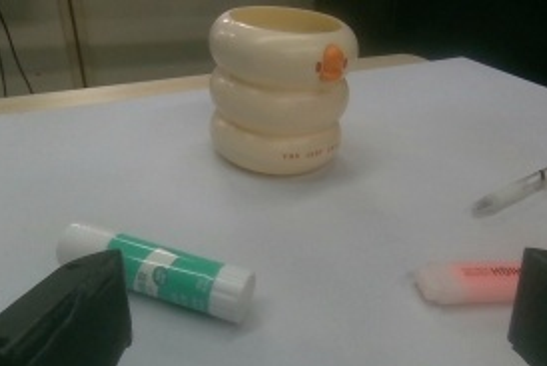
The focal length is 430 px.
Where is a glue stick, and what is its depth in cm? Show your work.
Location: (158, 273)
Endpoints: (60, 243), (248, 298)
Size in pixels = √((248 − 60)² + (298 − 243)²) = 196 px
Physical size ≈ 10.0 cm
Distance = focal length × physical size / size in pixels = 430 × 10.0 / 196 = 21.9 cm
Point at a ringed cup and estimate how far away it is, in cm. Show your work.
Location: (284, 91)
Endpoints: (210, 91), (348, 91)
Size in pixels = 348 − 210 = 138 px
Physical size ≈ 9.6 cm
Distance = focal length × physical size / size in pixels = 430 × 9.6 / 138 = 29.9 cm
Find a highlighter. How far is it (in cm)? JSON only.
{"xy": [474, 281], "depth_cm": 23.1}
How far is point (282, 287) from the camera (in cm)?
23.4
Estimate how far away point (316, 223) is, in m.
0.283
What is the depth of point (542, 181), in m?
0.344
